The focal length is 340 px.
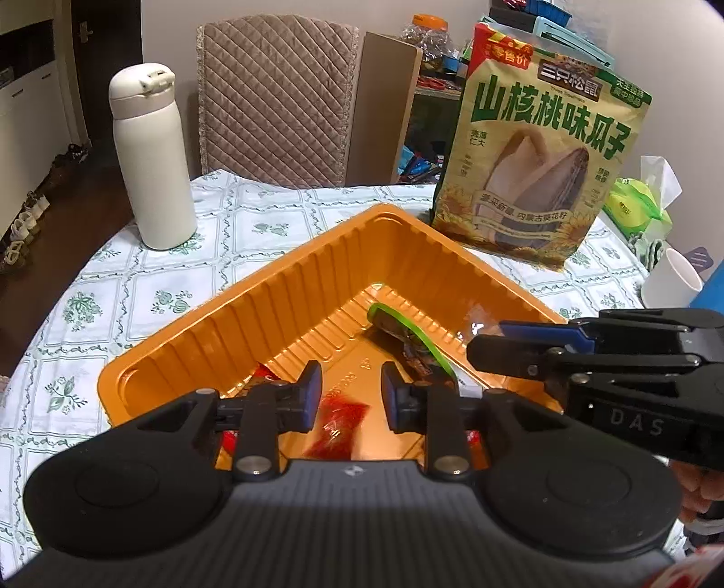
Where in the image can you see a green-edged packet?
[407, 333]

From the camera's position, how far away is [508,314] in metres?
0.251

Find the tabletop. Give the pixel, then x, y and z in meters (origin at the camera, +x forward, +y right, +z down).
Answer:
(150, 281), at (0.284, -0.196, -0.005)

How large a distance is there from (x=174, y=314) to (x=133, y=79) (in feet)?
0.682

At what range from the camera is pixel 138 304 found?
0.266 m

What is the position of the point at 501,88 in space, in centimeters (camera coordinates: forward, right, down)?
(23.4, 12.8, -17.1)

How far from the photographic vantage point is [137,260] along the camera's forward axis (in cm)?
30.3

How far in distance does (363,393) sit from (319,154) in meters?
0.872

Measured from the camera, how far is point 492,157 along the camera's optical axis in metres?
0.287

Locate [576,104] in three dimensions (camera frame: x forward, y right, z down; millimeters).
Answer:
(225, 205, -166)

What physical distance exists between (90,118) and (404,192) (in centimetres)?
297.3

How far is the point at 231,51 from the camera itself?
68.1cm

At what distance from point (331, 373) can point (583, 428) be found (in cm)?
20.4

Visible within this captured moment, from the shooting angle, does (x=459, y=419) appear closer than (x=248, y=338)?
Yes

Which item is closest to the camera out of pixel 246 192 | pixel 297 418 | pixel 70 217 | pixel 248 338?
pixel 297 418

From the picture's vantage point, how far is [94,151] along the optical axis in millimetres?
1968

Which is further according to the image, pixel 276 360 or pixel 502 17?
pixel 502 17

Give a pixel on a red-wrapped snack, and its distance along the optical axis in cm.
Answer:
(337,428), 21.9 cm

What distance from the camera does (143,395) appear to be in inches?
6.64

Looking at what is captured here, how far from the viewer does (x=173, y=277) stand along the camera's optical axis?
29.2cm
